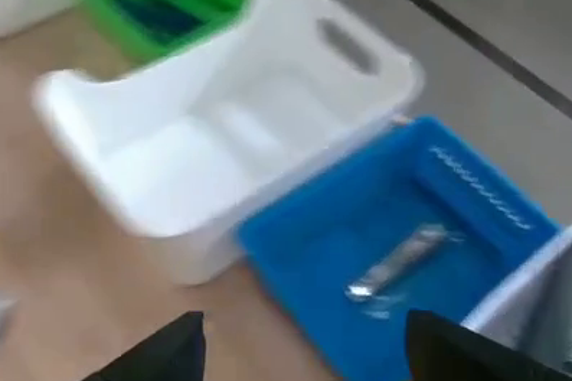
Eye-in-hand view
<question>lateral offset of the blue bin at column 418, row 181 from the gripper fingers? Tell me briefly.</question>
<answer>Probably 9.2 centimeters right.</answer>
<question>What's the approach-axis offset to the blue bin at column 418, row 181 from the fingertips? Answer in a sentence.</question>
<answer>That'd be 22.2 centimeters.</answer>
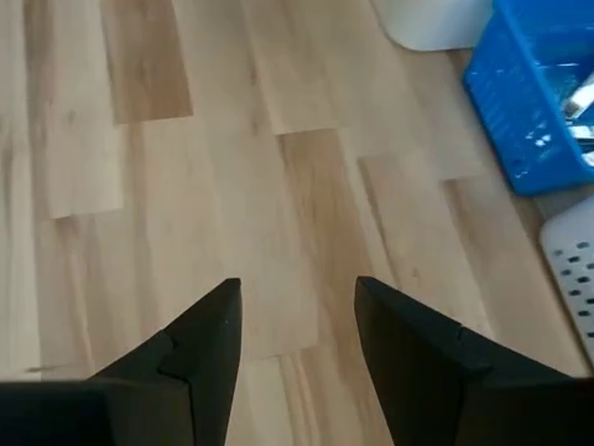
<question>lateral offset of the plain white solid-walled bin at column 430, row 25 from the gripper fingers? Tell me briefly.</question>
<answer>Probably 8.9 centimeters right.</answer>
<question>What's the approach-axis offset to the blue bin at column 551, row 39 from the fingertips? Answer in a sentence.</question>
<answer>That'd be 18.4 centimeters.</answer>
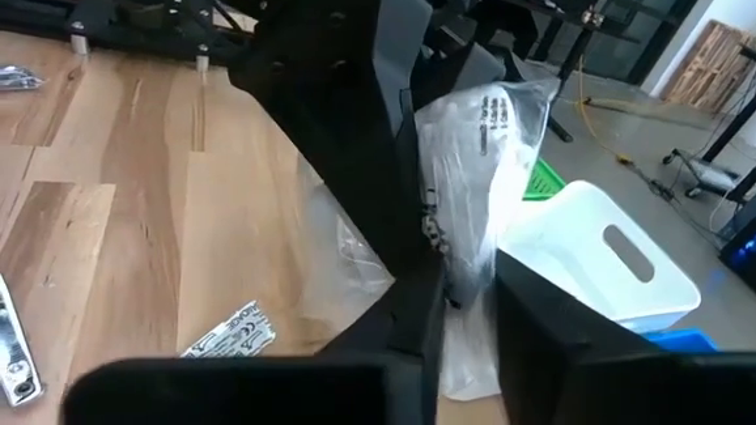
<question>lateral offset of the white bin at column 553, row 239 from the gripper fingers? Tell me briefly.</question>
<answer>Probably 10.7 centimeters right.</answer>
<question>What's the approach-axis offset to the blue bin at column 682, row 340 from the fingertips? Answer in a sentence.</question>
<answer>That'd be 13.9 centimeters.</answer>
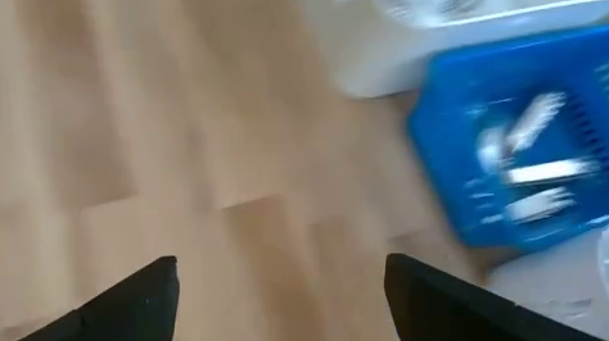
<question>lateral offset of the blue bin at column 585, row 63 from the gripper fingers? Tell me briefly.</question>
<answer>Probably 21.5 centimeters right.</answer>
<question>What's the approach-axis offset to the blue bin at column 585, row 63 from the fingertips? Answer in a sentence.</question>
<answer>That'd be 19.8 centimeters.</answer>
